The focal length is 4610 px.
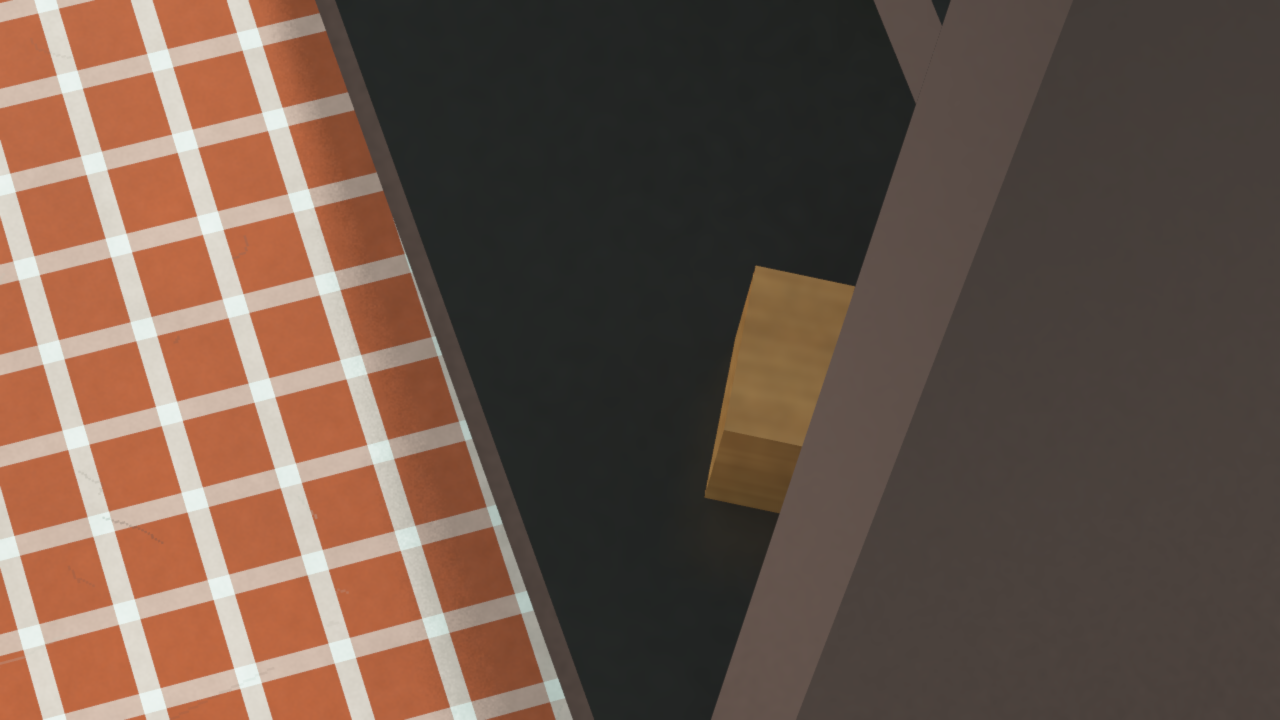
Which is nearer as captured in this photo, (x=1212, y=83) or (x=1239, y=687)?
(x=1212, y=83)

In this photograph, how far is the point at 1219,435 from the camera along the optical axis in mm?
570

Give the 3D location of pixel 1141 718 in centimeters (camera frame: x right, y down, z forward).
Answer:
(7.4, 5.3, 68.4)

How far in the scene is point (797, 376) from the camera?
0.76 metres

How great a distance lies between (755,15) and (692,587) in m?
0.11

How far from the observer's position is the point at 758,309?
0.76 m

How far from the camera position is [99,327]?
803mm

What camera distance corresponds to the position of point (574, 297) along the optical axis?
794 mm

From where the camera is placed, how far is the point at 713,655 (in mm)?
771

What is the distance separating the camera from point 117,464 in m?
0.79

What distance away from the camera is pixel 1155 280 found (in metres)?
0.51

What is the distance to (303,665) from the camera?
782 mm

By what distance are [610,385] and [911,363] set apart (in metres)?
0.27

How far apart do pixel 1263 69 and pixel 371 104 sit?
0.36m

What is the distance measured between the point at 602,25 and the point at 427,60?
0.03 m

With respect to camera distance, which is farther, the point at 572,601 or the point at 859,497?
the point at 572,601

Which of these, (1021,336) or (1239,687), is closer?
(1021,336)

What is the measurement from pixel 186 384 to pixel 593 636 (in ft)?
0.29

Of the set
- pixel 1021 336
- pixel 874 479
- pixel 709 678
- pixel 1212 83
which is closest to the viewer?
pixel 1212 83

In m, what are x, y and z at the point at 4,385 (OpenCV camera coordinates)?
(-0.110, 0.004, 0.797)

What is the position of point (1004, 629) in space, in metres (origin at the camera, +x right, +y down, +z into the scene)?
(0.049, 0.036, 0.616)

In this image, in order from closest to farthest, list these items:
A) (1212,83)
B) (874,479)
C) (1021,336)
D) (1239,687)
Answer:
1. (1212,83)
2. (1021,336)
3. (874,479)
4. (1239,687)

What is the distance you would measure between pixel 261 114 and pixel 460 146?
0.136 feet
